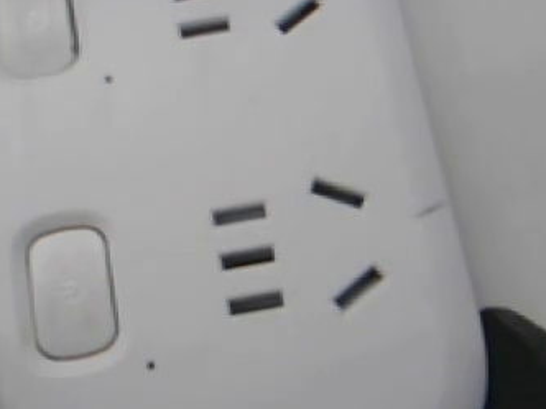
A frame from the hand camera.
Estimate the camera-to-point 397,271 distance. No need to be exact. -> 0.12 meters
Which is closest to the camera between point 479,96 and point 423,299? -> point 423,299
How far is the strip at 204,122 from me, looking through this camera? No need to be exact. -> 0.13 meters
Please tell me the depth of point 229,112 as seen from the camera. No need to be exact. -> 0.13 meters
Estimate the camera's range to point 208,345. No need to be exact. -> 0.12 meters
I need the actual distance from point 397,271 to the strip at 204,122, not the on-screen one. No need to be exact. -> 0.04 meters
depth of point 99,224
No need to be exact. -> 0.12 meters
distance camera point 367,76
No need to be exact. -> 0.13 meters
